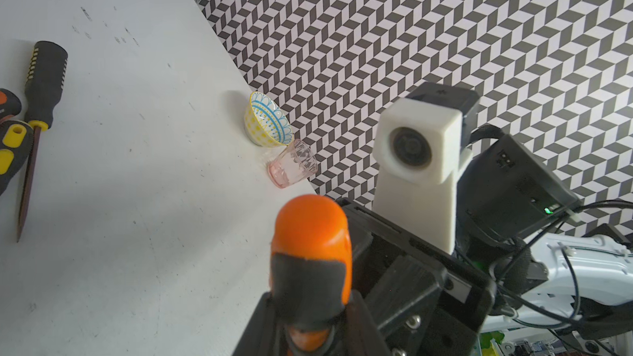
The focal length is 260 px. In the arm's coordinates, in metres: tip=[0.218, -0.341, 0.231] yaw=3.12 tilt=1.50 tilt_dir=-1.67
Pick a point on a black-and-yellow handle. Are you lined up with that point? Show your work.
Black-and-yellow handle: pixel (45, 82)
Where the gripper would land if lowered straight down: below the picture
Gap right in the picture ≈ -0.162 m
Gap up in the picture ≈ 0.192 m
Picture right, in the arm's axes = (cos(yaw), sin(yaw)) = (cos(3.12), sin(3.12)) = (-1.000, 0.022)
Picture up, in the arm's axes = (-sin(yaw), cos(yaw)) = (-0.022, -1.000)
Move = gap right × picture right + gap up × picture up = -0.162 × (-1.000, 0.022) + 0.192 × (-0.022, -1.000) = (0.158, -0.196) m
Target = tip + move = (0.218, -0.341) + (0.158, -0.196) = (0.376, -0.537) m
Distance to move = √(0.158² + (-0.196)²) = 0.252 m
Lined up (within 0.02 m)? 0.252 ≥ 0.02, so no
